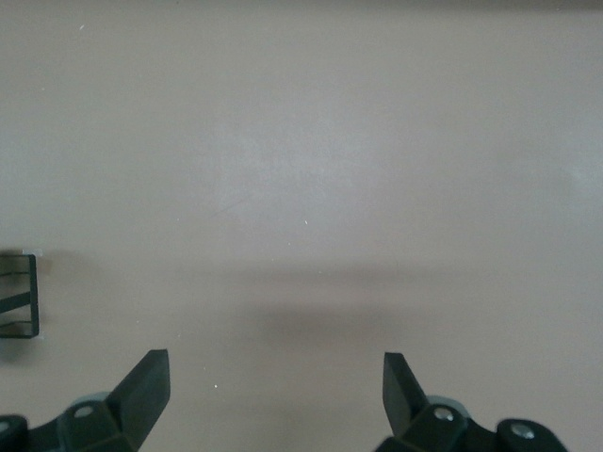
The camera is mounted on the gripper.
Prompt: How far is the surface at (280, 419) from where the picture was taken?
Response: 0.579 metres.

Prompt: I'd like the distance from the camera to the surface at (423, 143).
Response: 0.552 metres.

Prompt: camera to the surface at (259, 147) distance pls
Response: 0.555 metres.

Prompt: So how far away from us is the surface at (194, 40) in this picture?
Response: 0.547 metres.

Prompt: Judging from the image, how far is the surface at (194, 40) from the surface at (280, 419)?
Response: 0.605 metres.

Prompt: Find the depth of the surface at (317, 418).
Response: 0.578 metres.

